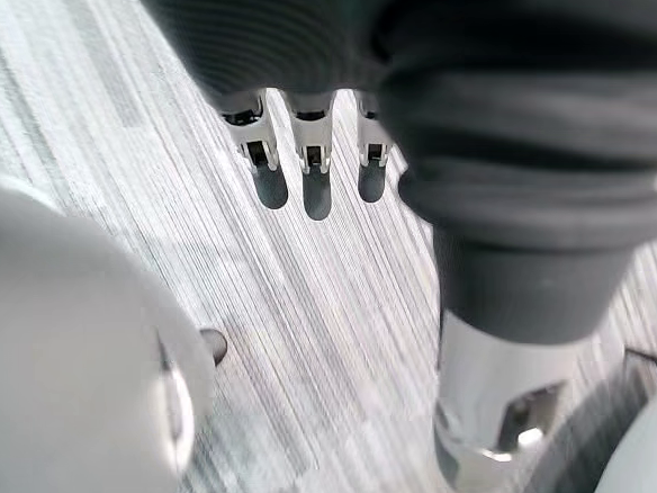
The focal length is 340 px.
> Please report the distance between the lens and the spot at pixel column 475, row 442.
6.9 cm
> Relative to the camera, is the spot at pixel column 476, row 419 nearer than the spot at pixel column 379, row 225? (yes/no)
Yes
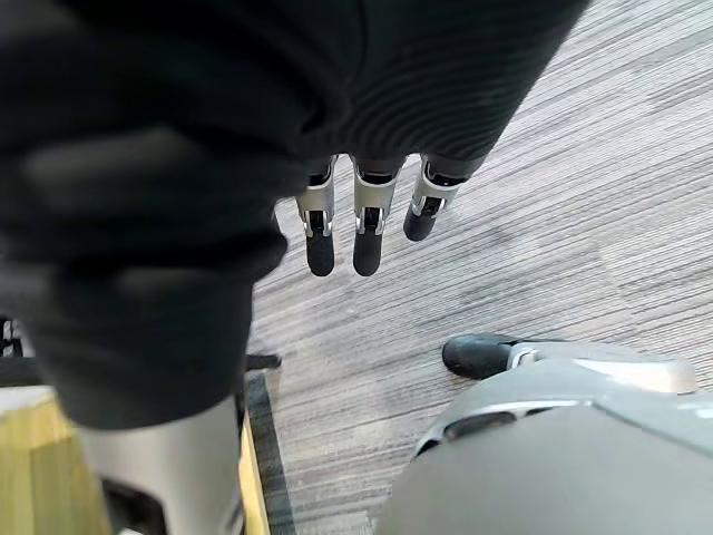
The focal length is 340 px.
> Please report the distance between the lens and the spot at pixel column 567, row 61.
51.1 cm
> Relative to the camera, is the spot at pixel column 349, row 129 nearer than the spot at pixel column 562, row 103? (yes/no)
Yes
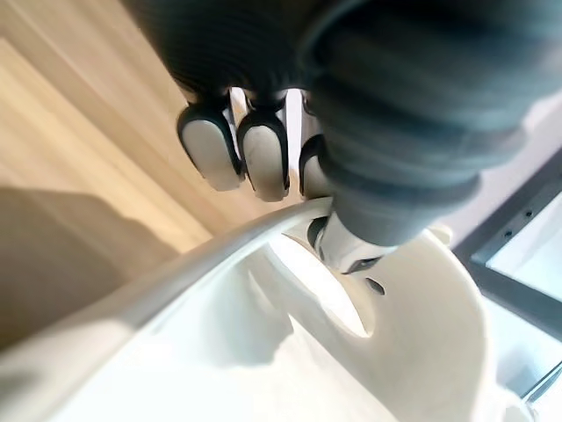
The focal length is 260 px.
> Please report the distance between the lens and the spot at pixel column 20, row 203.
8.3 cm
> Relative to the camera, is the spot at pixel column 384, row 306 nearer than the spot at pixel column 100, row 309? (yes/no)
No
